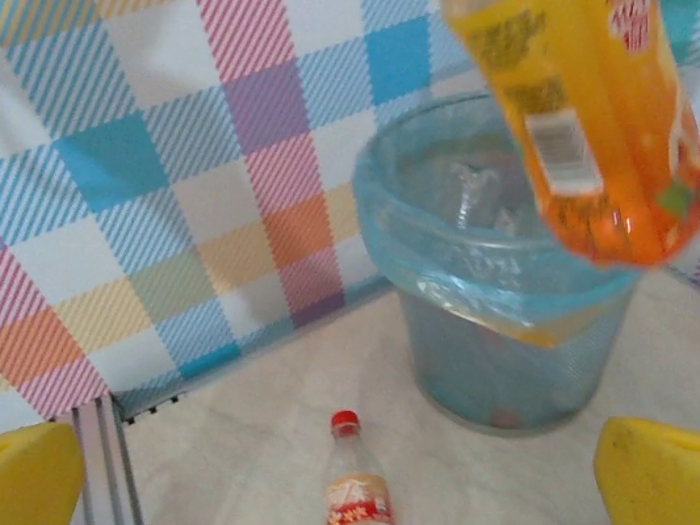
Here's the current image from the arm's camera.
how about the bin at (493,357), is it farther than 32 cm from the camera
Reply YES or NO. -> YES
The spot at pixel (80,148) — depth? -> 49.3 cm
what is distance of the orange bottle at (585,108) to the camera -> 16.5 cm
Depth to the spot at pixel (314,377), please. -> 64.4 cm
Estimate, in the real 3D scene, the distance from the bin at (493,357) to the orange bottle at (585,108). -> 33.5 cm
